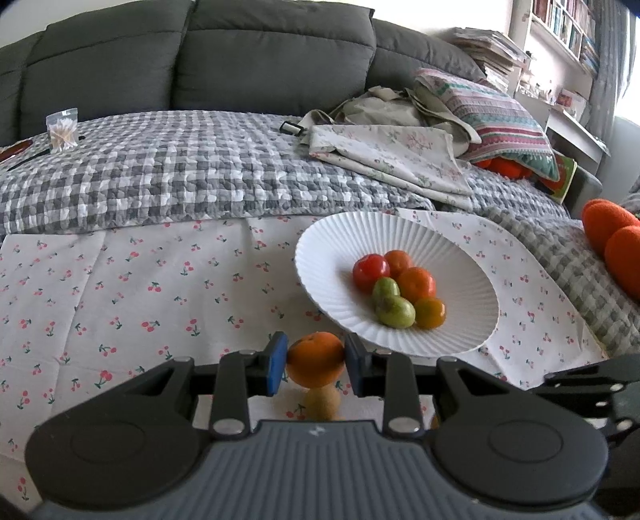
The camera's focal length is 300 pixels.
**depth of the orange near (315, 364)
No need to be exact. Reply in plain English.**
Around 14 cm.

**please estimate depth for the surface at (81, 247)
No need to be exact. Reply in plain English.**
28 cm, roughly.

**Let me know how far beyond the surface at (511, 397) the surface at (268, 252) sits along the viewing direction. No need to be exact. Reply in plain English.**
It's 26 cm farther away.

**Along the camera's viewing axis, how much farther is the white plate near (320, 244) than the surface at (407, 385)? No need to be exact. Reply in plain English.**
I'd say 22 cm.

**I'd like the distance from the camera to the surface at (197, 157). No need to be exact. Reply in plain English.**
About 37 cm from the camera.

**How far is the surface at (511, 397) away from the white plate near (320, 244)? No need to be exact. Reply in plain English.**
It comes to 25 cm.

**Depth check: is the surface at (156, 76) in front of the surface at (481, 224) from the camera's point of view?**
no

